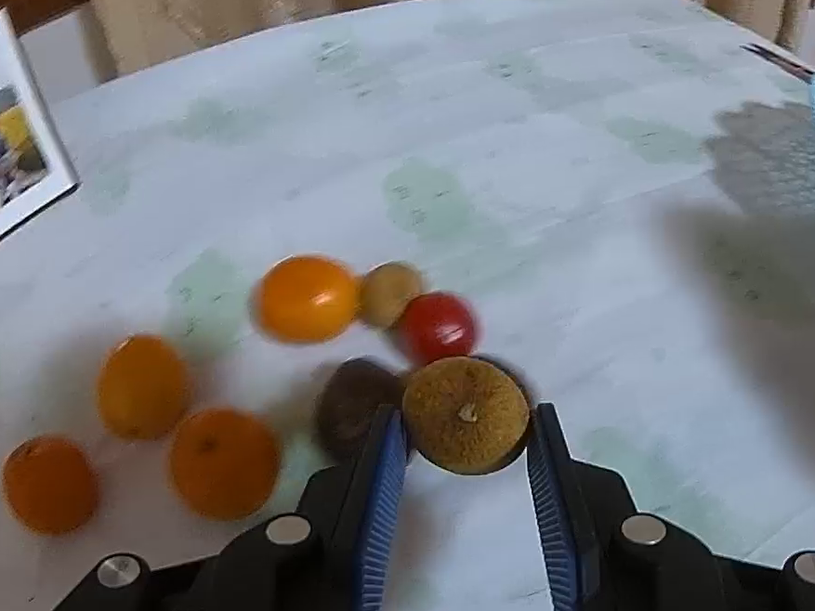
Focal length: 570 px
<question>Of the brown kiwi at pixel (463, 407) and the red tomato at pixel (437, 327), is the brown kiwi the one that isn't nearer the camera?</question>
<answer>No</answer>
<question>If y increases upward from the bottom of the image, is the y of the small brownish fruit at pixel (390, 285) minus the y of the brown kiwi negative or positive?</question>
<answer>Positive</answer>
